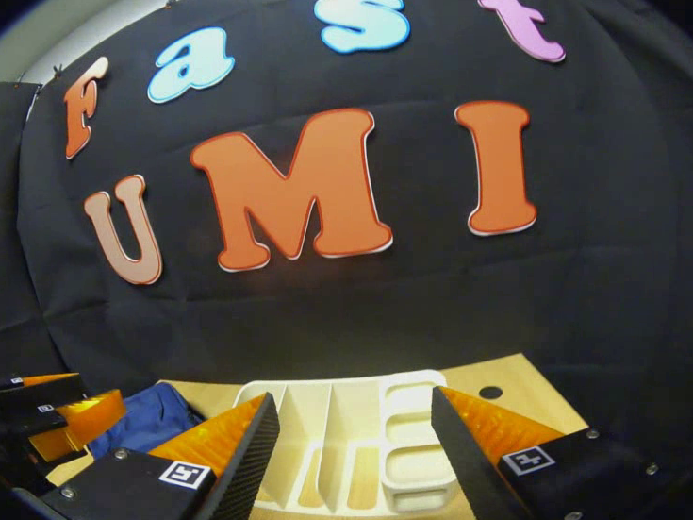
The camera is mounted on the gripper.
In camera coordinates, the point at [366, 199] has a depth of 54.1cm.
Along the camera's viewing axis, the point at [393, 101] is 49.6cm out.
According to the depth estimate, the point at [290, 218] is 55.3cm from the camera.
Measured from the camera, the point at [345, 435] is 46.2cm away.
